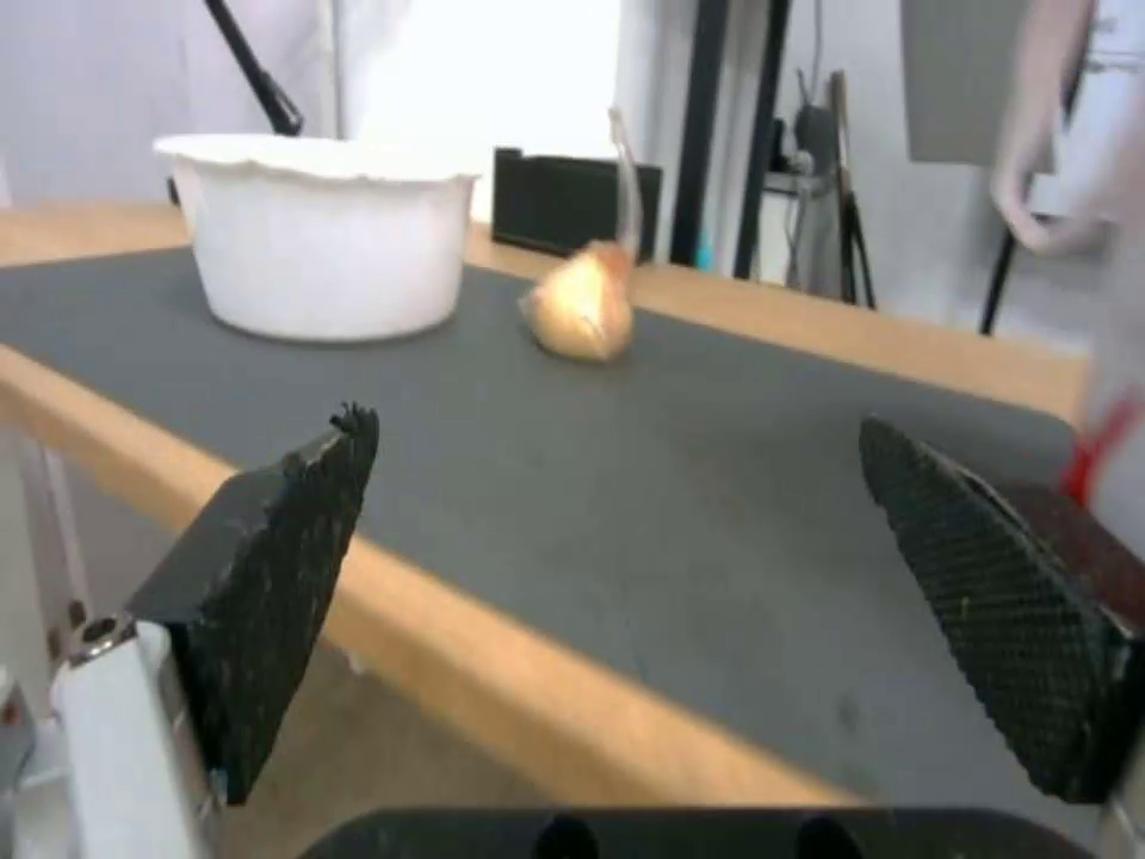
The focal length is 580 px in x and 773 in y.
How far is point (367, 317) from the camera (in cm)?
40.9
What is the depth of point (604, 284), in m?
0.434
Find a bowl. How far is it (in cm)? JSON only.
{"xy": [323, 240], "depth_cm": 38.0}
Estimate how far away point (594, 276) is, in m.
0.436
